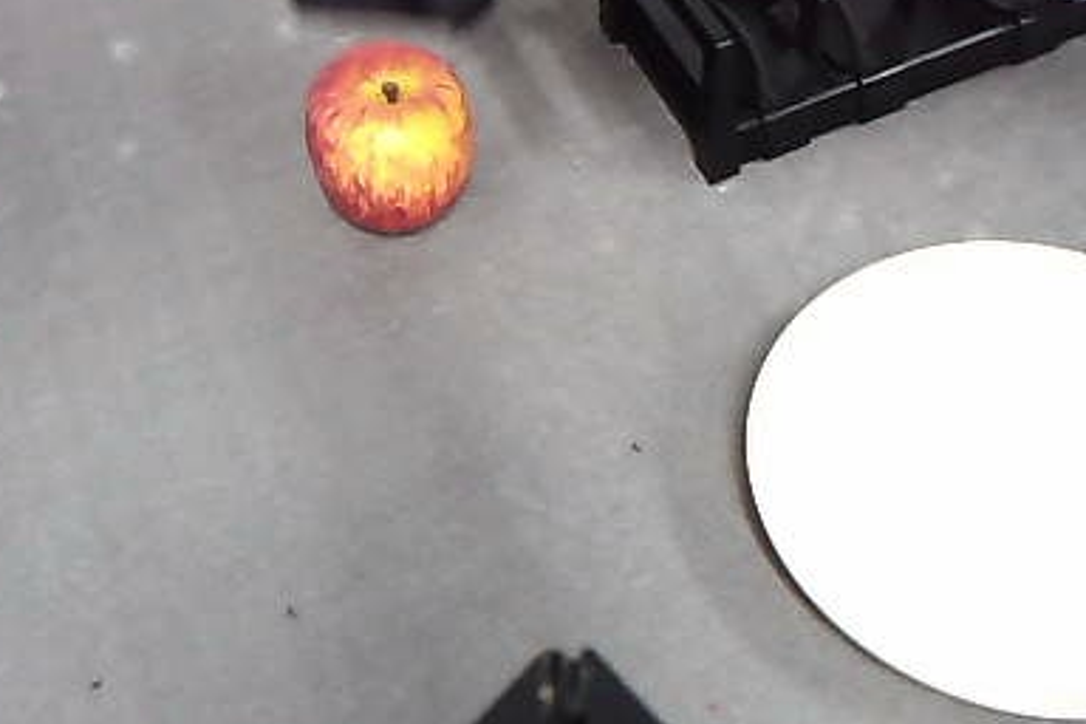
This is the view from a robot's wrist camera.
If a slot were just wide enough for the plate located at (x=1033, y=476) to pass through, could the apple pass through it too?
Yes.
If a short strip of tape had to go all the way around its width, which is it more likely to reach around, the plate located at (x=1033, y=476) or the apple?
The apple.
